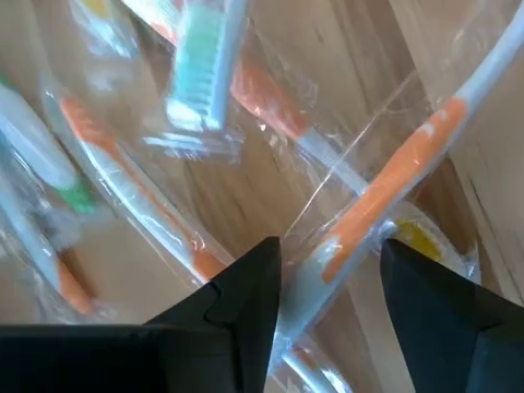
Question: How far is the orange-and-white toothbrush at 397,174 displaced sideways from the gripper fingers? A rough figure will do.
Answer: I'd say 2 centimetres right.

